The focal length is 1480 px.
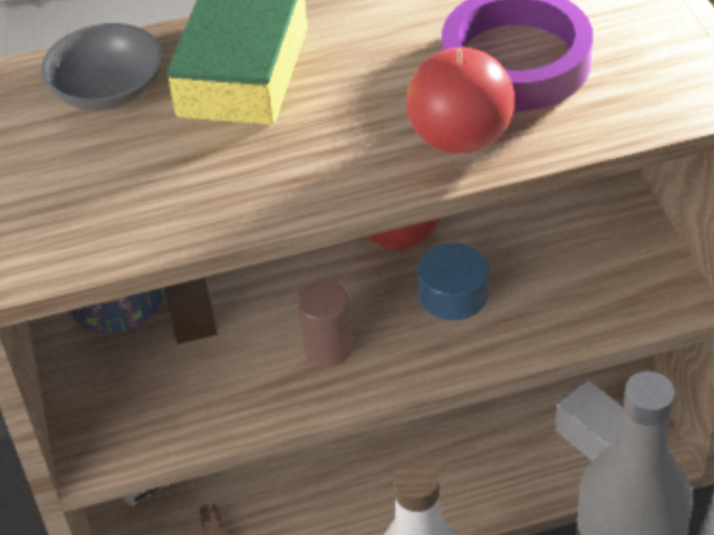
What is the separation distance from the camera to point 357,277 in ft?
3.718

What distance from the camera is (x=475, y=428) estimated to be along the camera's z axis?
127.5cm

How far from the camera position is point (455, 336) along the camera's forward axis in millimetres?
1089

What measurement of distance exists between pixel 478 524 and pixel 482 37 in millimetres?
418

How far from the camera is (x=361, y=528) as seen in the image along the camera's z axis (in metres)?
1.215

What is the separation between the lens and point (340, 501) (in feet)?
4.048

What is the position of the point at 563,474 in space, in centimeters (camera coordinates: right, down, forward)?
(17.1, 17.1, 123.9)

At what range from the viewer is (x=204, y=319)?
108.6 centimetres

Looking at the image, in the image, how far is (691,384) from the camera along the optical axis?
120.0 centimetres

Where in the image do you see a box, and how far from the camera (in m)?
(590,420), 1.228 m

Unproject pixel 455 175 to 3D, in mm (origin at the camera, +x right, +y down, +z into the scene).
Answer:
(61, -57, 920)

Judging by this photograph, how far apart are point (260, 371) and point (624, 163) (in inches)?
12.34

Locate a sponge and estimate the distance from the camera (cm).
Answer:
(238, 50), 95.1 cm

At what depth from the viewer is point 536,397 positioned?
1293 millimetres
